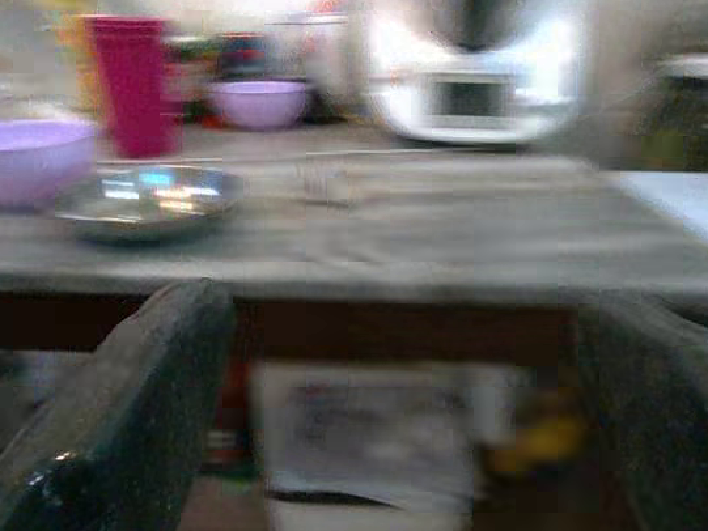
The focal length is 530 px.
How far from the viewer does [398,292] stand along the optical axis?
1.168 feet

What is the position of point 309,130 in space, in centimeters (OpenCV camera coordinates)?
(-6.8, -20.6, 81.0)

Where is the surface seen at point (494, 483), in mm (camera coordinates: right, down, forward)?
(244, 381, 916)

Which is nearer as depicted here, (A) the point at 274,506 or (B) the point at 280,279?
(B) the point at 280,279

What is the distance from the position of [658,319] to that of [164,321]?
0.08 meters

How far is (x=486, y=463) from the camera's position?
2.944 ft

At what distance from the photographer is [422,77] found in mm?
713

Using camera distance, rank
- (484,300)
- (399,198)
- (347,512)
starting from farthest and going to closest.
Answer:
(347,512)
(399,198)
(484,300)

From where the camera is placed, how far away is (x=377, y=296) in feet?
1.17

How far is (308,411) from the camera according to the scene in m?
0.88

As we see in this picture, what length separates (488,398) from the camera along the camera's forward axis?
85.6 cm

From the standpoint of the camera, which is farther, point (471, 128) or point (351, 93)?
point (351, 93)

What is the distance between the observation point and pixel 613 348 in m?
0.09

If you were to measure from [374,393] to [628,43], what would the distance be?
72.9cm

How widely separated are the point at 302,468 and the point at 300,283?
53.0 cm

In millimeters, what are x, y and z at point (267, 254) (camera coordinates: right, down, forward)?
(-65, -8, 394)

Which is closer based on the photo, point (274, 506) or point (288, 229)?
point (288, 229)

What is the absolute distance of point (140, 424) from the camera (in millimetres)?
63

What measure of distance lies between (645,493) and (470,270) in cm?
30.5

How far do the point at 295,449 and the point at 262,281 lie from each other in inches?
21.18

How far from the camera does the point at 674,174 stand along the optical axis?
657 mm

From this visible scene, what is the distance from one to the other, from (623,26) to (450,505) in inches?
32.31

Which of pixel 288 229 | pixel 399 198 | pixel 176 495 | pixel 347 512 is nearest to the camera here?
pixel 176 495
